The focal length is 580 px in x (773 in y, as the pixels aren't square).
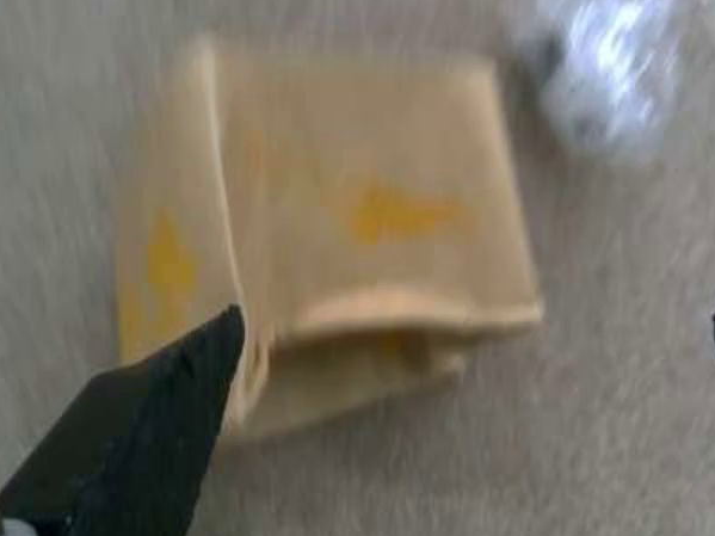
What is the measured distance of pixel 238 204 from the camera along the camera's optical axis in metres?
0.171

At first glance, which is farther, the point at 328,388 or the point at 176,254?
the point at 328,388

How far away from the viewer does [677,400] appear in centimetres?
28.2

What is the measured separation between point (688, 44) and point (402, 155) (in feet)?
0.735

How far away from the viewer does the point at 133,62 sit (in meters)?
0.252

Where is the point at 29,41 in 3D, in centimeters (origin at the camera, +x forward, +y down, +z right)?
(24.5, -6.4, -12.3)

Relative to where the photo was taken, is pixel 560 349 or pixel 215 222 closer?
pixel 215 222

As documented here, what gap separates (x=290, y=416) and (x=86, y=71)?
0.128 metres

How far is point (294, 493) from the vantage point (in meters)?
0.235

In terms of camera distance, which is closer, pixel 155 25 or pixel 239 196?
pixel 239 196

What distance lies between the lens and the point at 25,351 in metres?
0.226

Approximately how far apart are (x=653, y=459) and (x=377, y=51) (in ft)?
0.667

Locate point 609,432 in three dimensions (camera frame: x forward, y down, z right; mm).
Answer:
(271, 61, 125)

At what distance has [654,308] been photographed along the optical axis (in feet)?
0.945

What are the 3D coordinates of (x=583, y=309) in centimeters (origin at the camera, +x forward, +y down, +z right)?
(27.8, 1.5, 11.3)

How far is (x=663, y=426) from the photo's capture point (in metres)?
0.278

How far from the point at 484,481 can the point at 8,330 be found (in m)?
0.191

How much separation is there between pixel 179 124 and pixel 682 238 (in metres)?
0.261

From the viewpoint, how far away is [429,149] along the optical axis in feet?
0.667

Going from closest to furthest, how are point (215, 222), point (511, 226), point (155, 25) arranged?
point (215, 222) < point (511, 226) < point (155, 25)

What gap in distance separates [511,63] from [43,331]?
223 mm

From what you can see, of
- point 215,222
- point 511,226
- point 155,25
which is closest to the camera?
point 215,222

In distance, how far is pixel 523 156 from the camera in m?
0.285
